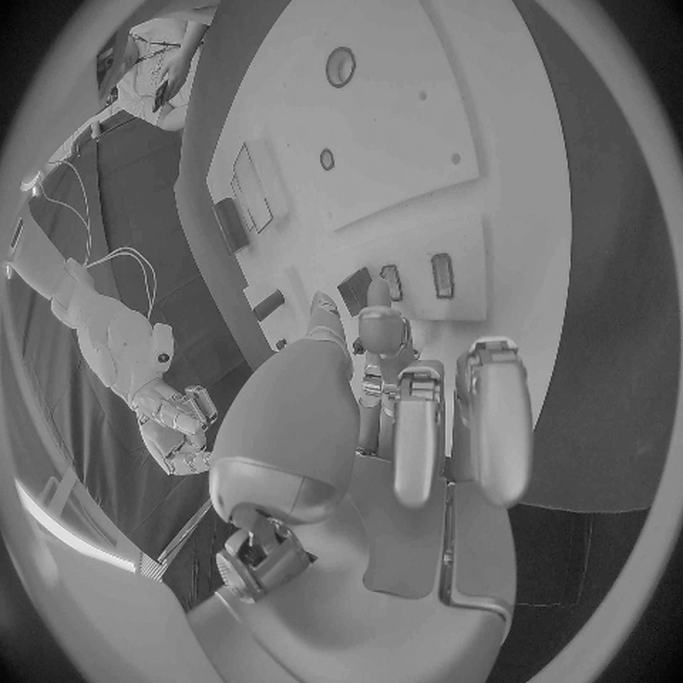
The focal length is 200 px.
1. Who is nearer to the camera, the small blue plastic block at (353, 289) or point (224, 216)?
the small blue plastic block at (353, 289)
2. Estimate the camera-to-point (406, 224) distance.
110 mm
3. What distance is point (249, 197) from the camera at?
164 mm
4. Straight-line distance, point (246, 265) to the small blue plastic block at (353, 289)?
225 mm
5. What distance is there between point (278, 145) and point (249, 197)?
55 mm
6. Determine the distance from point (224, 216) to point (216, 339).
970 mm
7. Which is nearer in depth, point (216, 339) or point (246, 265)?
point (246, 265)
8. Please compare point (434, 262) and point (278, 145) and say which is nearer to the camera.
point (434, 262)
